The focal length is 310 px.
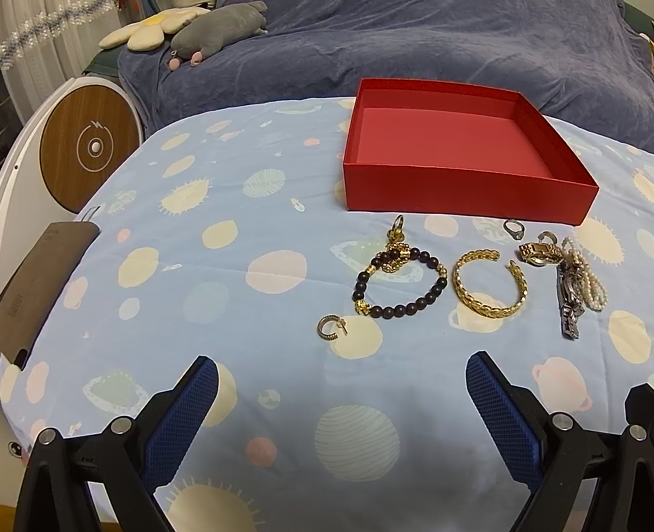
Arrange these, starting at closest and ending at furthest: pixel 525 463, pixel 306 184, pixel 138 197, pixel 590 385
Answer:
pixel 525 463
pixel 590 385
pixel 306 184
pixel 138 197

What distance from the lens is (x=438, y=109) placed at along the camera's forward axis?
396 millimetres

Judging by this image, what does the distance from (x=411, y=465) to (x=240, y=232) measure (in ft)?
0.76

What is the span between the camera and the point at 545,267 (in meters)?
0.21

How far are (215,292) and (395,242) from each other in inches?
5.90

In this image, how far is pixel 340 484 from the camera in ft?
0.46

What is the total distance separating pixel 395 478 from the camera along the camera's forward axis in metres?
0.14

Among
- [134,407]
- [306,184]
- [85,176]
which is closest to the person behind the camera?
[134,407]

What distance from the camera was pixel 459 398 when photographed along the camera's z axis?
16.2 cm

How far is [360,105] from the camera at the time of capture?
36.4 cm

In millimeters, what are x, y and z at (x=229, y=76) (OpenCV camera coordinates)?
(-322, -613, 838)

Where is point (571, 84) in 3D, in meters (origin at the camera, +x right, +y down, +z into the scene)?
(0.733, -0.566, 0.603)

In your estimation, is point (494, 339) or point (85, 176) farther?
point (85, 176)

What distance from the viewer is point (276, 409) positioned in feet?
0.57

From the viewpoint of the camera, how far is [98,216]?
349mm

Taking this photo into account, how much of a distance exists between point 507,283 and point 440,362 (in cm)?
8.6

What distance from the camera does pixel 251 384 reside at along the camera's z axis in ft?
0.61

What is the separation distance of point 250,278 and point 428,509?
20.4cm

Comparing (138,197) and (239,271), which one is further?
(138,197)

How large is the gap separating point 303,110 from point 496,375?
46.0 cm

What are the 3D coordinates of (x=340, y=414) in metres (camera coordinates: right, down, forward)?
(0.007, 0.087, 0.167)

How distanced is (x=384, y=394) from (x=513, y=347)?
3.65 inches

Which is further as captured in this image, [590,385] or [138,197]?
[138,197]
